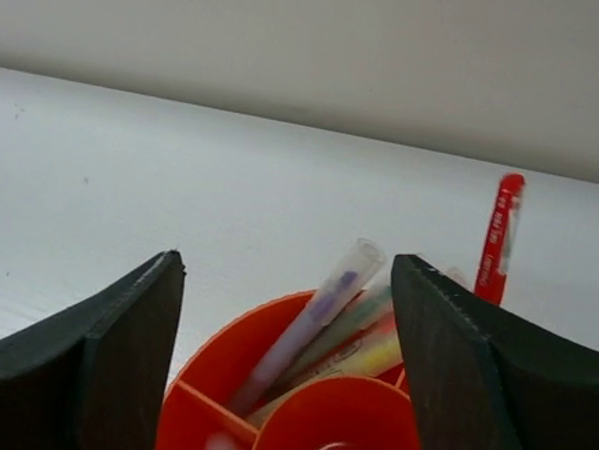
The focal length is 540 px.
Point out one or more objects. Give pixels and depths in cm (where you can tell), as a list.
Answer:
- pot [324,441]
- red pen [499,237]: 34.3 cm

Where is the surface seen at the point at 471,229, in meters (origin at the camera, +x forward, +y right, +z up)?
(0.351, 0.110, -0.002)

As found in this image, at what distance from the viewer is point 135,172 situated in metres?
0.39

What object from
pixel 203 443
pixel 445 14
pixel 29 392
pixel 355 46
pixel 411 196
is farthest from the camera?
pixel 411 196

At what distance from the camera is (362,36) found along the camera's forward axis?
0.34 metres

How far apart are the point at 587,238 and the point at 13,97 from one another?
17.40 inches

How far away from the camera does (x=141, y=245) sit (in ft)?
1.15

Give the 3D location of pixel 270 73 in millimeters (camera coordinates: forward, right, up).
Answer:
(383, -21, 109)

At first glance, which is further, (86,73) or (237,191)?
(86,73)

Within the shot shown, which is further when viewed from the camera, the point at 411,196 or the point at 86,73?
the point at 86,73

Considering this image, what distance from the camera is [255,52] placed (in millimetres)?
371

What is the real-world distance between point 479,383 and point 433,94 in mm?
300

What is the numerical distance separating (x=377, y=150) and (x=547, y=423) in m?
0.34

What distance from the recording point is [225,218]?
0.36 metres

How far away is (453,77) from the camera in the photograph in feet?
1.12

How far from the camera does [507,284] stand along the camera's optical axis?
32.9 centimetres

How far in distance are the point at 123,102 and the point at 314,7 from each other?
0.18m

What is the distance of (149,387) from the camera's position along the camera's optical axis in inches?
4.77
